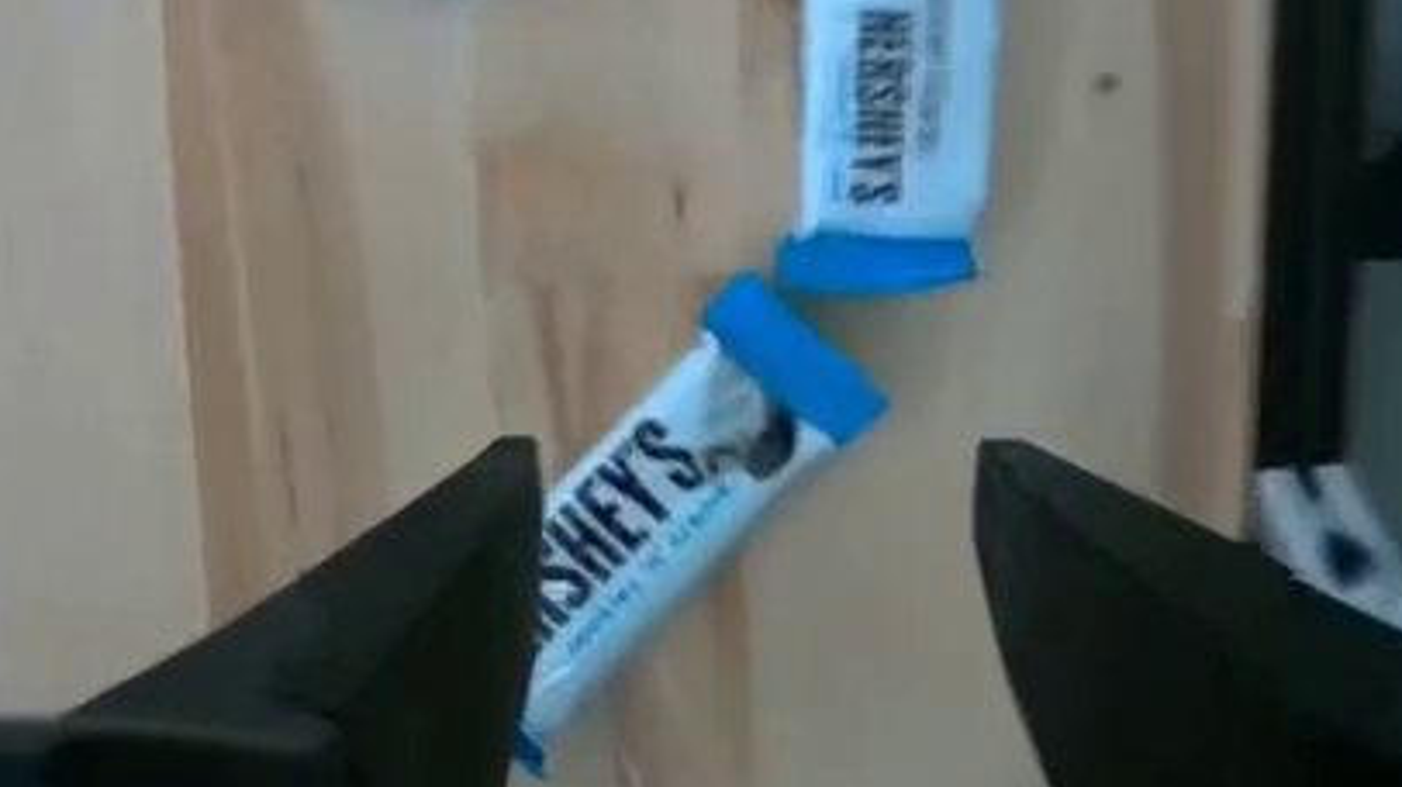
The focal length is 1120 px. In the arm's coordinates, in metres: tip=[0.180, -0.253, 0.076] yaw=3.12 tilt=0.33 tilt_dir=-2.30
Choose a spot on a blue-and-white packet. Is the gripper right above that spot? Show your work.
Blue-and-white packet: pixel (688, 488)
Spot straight below the gripper: (621, 355)
Error right in the picture ≈ 0.010 m
Error up in the picture ≈ -0.022 m
Picture right, in the arm's axes = (cos(yaw), sin(yaw)) = (cos(3.12), sin(3.12)) = (-1.000, 0.022)
Picture up, in the arm's axes = (-sin(yaw), cos(yaw)) = (-0.022, -1.000)
Move = error right × picture right + error up × picture up = 0.010 × (-1.000, 0.022) + (-0.022) × (-0.022, -1.000) = (-0.010, 0.022) m
New position = tip + move = (0.180, -0.253) + (-0.010, 0.022) = (0.170, -0.231) m
Length of the move = √((-0.010)² + 0.022²) = 0.024 m
Lined up (within 0.02 m)? 0.024 ≥ 0.02, so no
